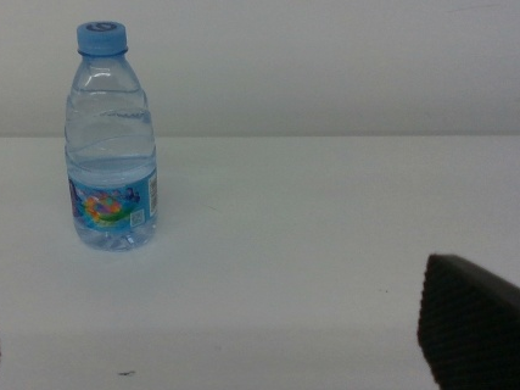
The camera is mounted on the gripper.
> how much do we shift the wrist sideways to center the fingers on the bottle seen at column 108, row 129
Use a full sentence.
Relative to the jaws, the side-to-side position of the bottle seen at column 108, row 129 is 5.8 centimeters left.
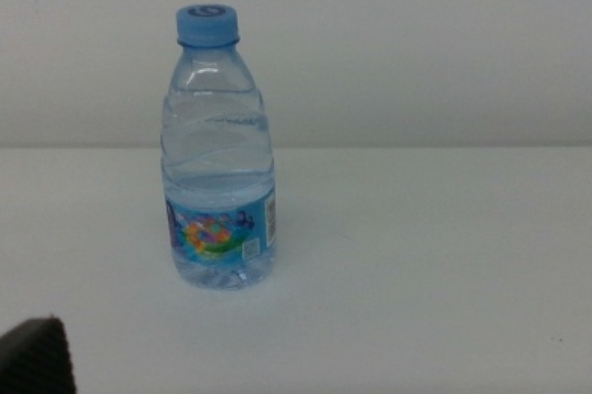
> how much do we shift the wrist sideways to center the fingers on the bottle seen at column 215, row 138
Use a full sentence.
Relative to the jaws, the side-to-side position of the bottle seen at column 215, row 138 is 5.8 centimeters left.
